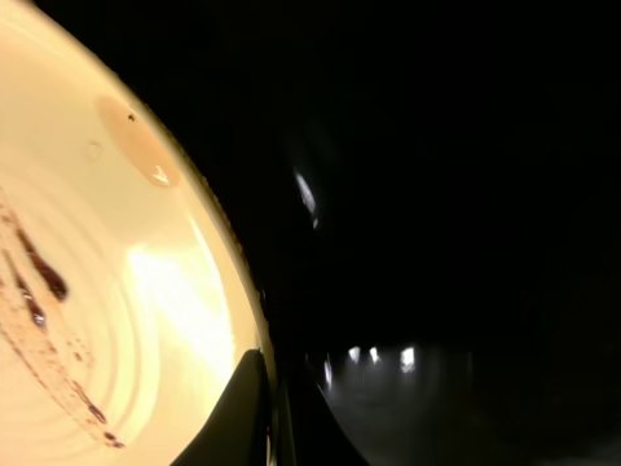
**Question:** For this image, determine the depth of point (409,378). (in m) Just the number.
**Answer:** 0.092

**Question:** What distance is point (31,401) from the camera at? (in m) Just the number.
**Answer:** 0.115

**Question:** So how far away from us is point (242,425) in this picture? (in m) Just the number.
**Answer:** 0.063

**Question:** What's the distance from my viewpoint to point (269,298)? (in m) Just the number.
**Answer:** 0.092

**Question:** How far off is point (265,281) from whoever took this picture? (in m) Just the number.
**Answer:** 0.091

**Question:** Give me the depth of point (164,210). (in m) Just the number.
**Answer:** 0.090

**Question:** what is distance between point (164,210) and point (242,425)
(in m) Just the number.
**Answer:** 0.049

